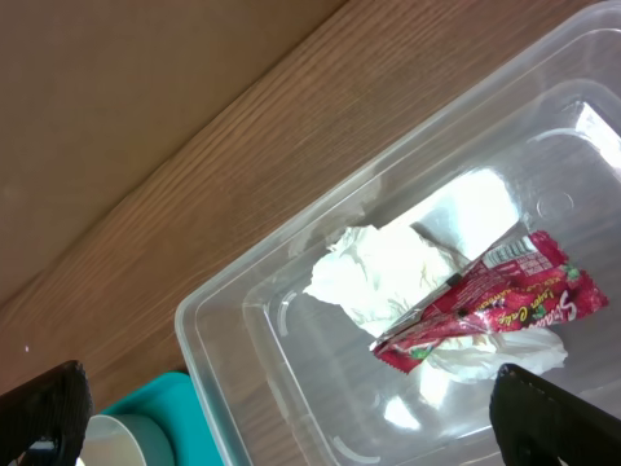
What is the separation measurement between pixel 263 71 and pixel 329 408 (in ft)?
1.011

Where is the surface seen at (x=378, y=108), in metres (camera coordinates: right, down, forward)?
(0.055, -0.103, 0.348)

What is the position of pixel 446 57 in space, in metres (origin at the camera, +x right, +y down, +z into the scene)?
(0.104, -0.134, 0.326)

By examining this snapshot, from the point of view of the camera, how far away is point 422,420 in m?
0.315

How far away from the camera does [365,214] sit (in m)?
0.320

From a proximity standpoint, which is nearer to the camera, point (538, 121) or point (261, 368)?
point (538, 121)

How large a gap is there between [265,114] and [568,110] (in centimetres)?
24.3

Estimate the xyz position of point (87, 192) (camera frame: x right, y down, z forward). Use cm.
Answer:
(-24.0, -4.4, 43.6)

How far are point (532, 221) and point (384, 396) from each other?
167 millimetres

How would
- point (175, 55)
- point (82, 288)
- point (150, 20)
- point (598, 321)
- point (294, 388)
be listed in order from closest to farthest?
1. point (598, 321)
2. point (150, 20)
3. point (175, 55)
4. point (294, 388)
5. point (82, 288)

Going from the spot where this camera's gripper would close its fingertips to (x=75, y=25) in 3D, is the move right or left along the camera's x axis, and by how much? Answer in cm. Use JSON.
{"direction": "left", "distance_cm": 15.2}

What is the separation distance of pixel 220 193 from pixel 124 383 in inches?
9.63

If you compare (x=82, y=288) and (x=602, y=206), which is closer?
(x=602, y=206)

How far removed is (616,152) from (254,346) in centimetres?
30.9

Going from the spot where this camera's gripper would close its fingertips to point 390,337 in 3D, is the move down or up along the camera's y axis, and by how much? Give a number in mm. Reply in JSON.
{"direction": "down", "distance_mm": 31}

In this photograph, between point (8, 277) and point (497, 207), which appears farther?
point (8, 277)

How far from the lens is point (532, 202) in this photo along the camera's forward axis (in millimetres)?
292

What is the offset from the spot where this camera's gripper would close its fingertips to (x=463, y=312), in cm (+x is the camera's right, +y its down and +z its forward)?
(9.6, 1.3, 16.1)

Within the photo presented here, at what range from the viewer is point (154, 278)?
1.475 feet

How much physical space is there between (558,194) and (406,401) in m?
0.181

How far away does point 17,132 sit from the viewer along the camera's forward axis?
0.323 meters

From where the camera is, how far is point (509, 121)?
292 millimetres

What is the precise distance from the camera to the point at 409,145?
23.5 centimetres

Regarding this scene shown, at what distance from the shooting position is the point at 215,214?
1.368 feet

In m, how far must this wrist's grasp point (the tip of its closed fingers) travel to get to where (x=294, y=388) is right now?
0.285

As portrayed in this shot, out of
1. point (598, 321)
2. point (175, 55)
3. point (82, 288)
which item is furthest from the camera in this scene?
point (82, 288)

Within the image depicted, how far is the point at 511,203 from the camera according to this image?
0.297 metres
